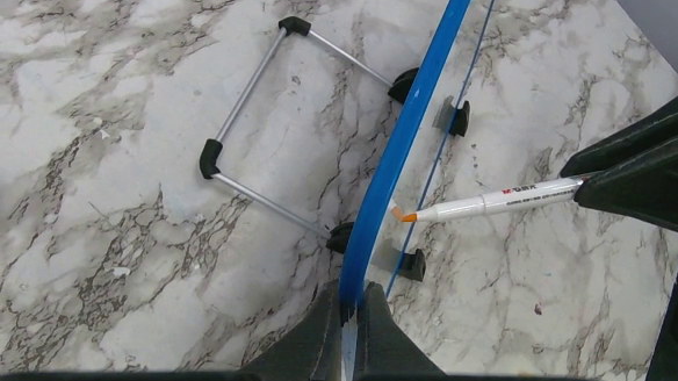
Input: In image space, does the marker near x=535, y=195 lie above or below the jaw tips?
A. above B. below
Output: A
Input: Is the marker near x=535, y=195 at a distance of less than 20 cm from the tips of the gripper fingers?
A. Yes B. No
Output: A
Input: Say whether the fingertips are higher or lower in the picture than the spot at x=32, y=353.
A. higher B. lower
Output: A
